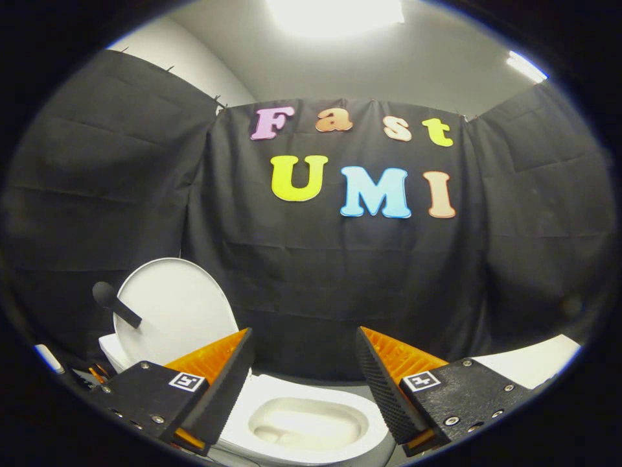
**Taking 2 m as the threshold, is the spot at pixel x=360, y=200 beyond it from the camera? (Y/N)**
N

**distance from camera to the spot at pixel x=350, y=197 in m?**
1.096 m

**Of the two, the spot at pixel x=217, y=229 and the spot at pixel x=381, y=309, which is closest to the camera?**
the spot at pixel x=381, y=309

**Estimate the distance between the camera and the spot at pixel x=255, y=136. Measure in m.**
1.308 m

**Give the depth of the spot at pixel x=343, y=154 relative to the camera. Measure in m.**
1.172 m

